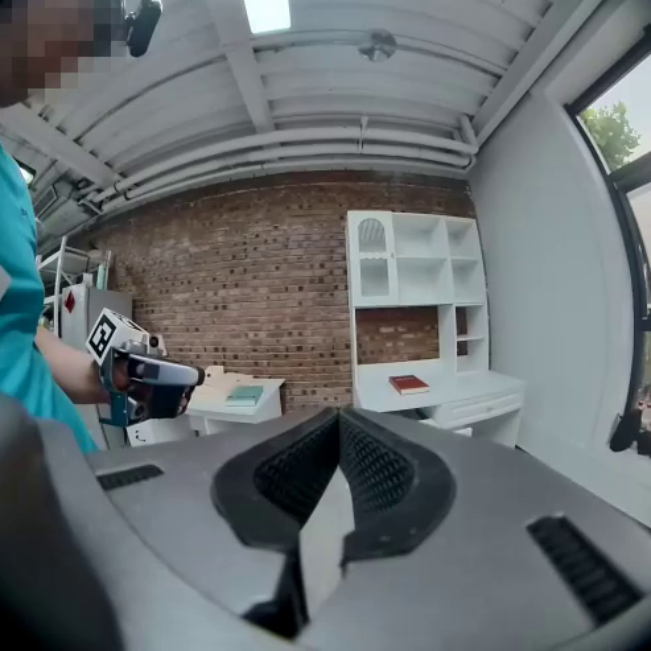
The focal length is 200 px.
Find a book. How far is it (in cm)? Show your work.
Position in the image: (408, 384)
Edge pixels: (392, 384), (427, 384)
Apparent span = 427 - 392 = 35 px
True span ≈ 20.0 cm
Depth = focal length * true span / apparent span = 200 * 20.0 / 35 = 114.3 cm
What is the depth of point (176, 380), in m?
0.205
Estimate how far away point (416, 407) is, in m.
0.872
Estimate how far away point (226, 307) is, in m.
1.538
